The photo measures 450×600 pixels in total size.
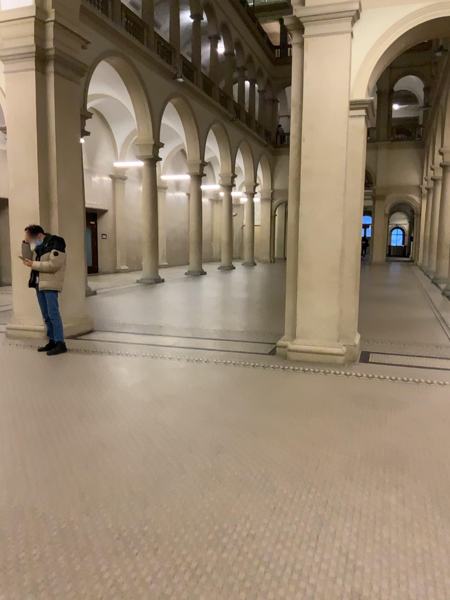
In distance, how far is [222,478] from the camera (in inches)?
126

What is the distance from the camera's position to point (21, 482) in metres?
3.11

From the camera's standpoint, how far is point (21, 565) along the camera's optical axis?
2357 millimetres

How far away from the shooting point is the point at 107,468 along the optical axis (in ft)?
10.9

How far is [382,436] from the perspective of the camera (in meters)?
3.91

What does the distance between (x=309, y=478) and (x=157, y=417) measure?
5.09 ft

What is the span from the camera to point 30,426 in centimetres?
401

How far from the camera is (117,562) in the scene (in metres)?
2.37

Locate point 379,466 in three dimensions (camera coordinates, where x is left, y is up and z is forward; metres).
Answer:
(-1.06, -1.18, 3.39)

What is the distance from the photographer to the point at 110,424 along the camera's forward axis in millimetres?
4094

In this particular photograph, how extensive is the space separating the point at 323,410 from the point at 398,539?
75.1 inches

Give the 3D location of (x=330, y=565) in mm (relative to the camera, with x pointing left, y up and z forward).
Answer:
(-507, -1293, 2371)

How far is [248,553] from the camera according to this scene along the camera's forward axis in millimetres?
2455

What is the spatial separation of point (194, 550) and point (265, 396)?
2482 millimetres

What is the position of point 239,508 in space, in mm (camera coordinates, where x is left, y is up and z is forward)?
(-86, -1231, 2848)
